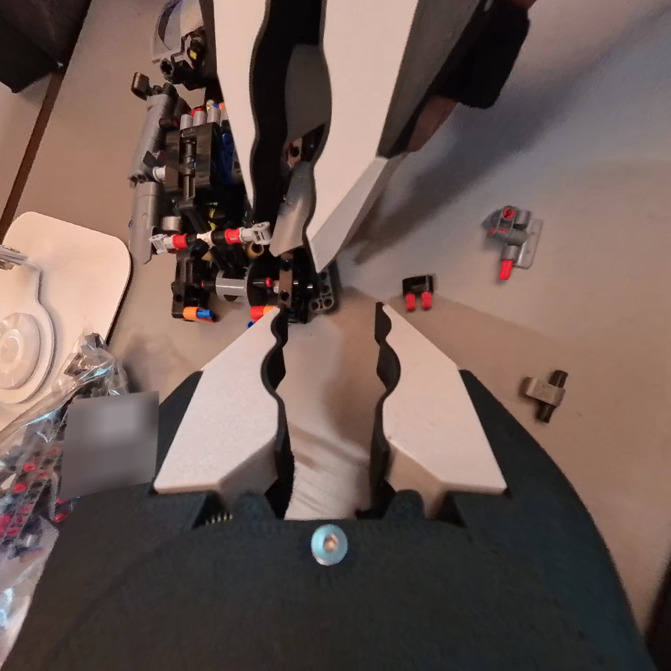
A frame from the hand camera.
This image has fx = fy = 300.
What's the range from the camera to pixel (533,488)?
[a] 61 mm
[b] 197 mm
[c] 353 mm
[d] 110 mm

a

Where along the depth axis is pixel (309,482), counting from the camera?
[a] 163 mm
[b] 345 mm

a

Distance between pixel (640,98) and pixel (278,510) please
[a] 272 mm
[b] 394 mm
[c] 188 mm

a

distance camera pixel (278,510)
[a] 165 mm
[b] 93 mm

a

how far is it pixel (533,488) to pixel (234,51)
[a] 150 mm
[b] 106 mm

a

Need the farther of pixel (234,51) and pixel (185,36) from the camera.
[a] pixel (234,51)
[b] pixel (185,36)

b

